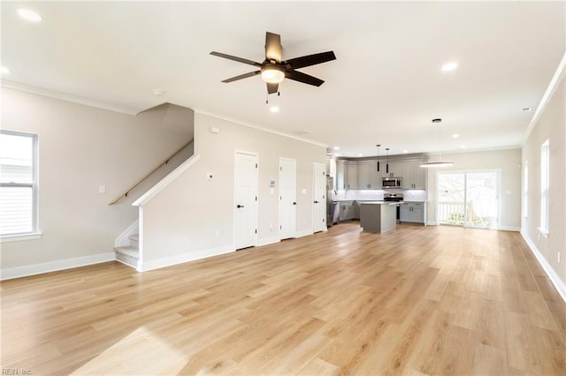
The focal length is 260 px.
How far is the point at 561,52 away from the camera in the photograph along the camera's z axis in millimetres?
2793

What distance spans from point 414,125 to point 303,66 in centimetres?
446

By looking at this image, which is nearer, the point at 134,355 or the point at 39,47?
the point at 134,355

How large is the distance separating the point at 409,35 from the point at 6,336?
15.2ft

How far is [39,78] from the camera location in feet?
11.9

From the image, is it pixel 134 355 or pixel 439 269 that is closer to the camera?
pixel 134 355

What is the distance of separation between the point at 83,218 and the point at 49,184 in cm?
74

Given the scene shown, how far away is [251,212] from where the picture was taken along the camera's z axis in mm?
5938

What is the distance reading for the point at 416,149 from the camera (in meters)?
9.46

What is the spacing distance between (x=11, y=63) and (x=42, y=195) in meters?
1.93

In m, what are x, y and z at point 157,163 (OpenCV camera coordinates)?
(-2.74, -0.53, 5.69)

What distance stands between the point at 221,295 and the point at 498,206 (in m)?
9.88

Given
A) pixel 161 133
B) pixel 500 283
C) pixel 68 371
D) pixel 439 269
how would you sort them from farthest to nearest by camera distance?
pixel 161 133 > pixel 439 269 > pixel 500 283 > pixel 68 371

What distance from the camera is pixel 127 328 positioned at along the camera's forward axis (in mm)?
2449

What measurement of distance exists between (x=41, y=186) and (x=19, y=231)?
72 centimetres

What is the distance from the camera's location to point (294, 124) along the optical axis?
5.87 metres

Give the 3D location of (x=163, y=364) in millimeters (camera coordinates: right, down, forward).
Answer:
(-897, 1320, 1946)

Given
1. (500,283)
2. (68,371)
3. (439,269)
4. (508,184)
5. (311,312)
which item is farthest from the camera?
(508,184)

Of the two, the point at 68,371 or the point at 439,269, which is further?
the point at 439,269

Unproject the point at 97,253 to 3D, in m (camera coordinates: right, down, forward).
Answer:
(-3.34, 1.19, 4.68)

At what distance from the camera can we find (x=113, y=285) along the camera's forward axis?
139 inches

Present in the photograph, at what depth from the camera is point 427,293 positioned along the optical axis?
330 centimetres

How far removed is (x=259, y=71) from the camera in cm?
263
